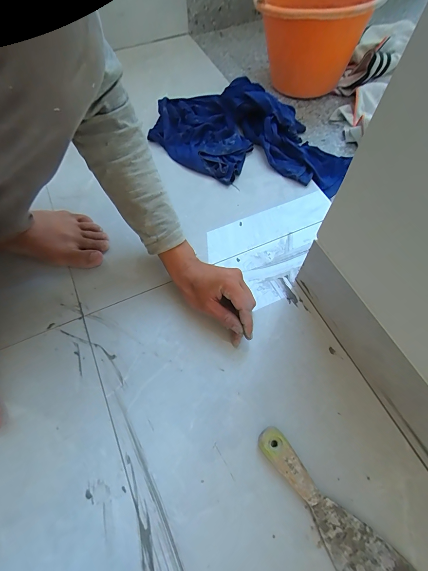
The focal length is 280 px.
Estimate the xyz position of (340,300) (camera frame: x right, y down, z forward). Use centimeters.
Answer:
(16.7, 2.1, 36.3)

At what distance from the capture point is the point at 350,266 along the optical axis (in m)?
0.312

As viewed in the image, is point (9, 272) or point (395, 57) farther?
point (395, 57)

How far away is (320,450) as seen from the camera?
13.11 inches

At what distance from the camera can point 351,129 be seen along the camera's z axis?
0.624 m

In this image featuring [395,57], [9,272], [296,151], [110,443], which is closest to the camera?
[110,443]

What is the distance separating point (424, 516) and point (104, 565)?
36.1 cm

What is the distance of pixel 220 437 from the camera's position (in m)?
0.343

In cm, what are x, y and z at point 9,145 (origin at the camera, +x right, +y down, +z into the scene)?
(-16.2, -11.0, 23.5)

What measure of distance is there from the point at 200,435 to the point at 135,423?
0.087 meters

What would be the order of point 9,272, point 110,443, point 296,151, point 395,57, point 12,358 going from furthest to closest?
point 395,57 → point 296,151 → point 9,272 → point 12,358 → point 110,443

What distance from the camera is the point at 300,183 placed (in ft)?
1.815

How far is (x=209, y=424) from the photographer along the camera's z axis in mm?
352

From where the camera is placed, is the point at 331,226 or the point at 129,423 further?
the point at 129,423

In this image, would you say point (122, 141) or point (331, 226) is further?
point (122, 141)

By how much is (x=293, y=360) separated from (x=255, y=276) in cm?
14.6

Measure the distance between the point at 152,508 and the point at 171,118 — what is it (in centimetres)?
67.6

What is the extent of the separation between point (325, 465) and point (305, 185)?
0.477 m

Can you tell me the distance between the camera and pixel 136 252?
0.562 metres

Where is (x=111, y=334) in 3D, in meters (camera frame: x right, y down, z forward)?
(-0.151, 0.075, 0.415)

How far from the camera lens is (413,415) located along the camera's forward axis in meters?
0.307

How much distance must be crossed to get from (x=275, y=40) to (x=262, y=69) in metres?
0.102

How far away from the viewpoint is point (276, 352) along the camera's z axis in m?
0.393
